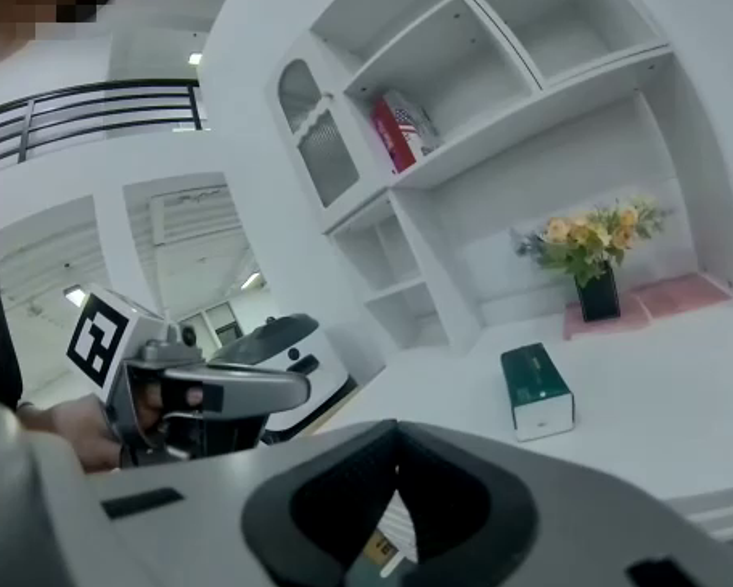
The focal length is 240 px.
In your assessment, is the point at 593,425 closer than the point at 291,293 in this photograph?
Yes

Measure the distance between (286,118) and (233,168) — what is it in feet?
3.843

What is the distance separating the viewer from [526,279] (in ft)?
2.153

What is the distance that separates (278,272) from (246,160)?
791 mm

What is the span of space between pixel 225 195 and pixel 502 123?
9.157ft

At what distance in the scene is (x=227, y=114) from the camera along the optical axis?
1493mm

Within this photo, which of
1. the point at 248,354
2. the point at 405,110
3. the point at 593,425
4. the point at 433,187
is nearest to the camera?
the point at 593,425

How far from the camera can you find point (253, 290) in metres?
5.204

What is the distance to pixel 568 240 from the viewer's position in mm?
358

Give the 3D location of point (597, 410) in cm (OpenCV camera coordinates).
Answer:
(34.0, 17.6, 24.2)

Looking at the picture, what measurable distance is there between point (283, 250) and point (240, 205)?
0.649 m

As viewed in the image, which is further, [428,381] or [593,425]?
[428,381]

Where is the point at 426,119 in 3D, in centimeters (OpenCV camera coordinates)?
(17.3, -55.0, 66.1)

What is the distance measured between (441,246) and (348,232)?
0.331 m

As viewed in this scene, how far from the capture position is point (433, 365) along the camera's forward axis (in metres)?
0.681

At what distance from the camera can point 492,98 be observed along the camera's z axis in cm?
53.7

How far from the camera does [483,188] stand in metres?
0.664

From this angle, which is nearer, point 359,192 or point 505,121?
point 505,121

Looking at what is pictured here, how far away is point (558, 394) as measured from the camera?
248mm

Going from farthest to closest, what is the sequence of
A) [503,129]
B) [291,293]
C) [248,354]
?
[291,293]
[248,354]
[503,129]

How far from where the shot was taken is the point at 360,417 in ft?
1.912

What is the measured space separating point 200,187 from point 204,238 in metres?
1.249

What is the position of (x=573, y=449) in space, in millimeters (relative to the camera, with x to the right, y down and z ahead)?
(271, 211, 217)
